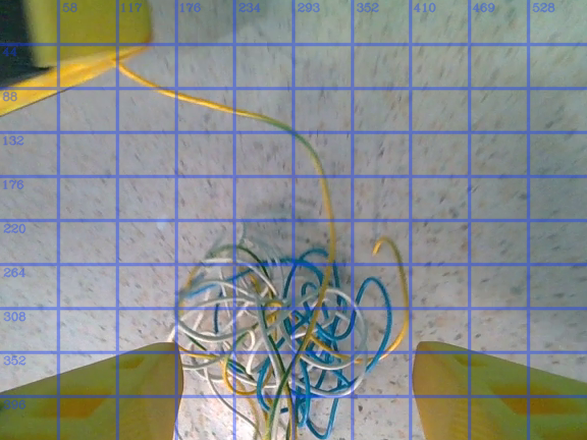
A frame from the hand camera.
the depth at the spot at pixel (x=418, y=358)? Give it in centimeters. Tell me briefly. 9.2 centimetres.
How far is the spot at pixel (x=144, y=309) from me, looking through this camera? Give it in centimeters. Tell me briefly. Its depth is about 23.8 centimetres.
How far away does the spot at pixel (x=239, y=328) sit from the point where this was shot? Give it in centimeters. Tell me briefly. Estimated at 20.9 centimetres.
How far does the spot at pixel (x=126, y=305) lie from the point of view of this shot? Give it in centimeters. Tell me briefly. Estimated at 24.4 centimetres.
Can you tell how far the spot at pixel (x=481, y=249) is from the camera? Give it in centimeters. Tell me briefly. Approximately 17.0 centimetres.
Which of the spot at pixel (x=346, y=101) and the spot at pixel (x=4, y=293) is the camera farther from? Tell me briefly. The spot at pixel (x=4, y=293) is the more distant one.
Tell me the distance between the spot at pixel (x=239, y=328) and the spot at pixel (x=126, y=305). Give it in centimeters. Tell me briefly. The distance is about 8.3 centimetres.
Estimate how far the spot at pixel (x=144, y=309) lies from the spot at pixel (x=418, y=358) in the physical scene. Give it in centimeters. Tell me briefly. Just about 18.9 centimetres.
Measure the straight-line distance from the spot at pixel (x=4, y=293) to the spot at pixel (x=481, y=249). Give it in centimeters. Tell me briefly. 32.4 centimetres or so.
